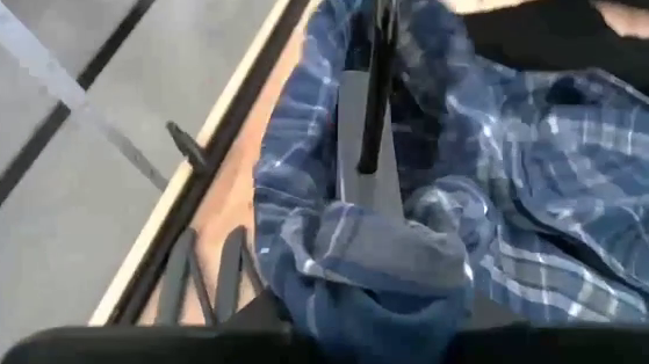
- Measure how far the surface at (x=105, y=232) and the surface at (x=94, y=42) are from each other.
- approx. 82.9cm
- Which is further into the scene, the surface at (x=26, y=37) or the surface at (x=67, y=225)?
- the surface at (x=67, y=225)
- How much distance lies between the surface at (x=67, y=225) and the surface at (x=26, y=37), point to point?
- approx. 93.4cm
